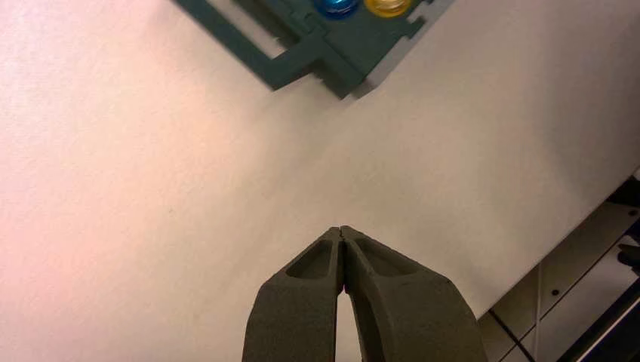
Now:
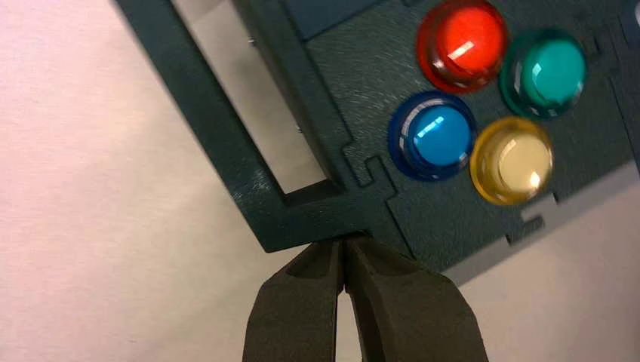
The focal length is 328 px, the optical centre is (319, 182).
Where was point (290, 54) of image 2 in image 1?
out of view
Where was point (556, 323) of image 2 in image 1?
[471, 146]
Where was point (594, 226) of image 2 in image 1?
[479, 61]
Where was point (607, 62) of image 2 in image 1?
out of view
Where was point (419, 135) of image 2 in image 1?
out of view
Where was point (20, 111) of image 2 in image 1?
[55, 72]
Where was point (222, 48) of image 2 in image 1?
out of view
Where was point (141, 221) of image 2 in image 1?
[146, 128]
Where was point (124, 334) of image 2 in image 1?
[154, 210]
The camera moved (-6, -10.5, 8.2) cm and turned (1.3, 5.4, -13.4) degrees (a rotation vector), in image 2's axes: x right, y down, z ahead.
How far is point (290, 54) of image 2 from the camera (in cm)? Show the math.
Same point in image 1: out of view, so can't triangulate
Depth by eye ≈ 11.0 cm
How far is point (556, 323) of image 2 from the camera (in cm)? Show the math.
Same point in image 1: (471, 146)
Lens distortion: small
Corrected for the turn = (471, 146) rotated by (-1.3, -5.4, 13.4) degrees = (438, 186)
Parallax in y = 186 − 323 = -137 px
Pixels from centre = 186 − 182 = 4 px
Depth = (focal length × move down − pixels from centre × move ahead) ÷ parallax = (328 × (-10.5) − 4 × 8.2) ÷ (-137) = (-3444 − 32.8) ÷ (-137) = -3476.8 ÷ (-137) = 25.4 cm
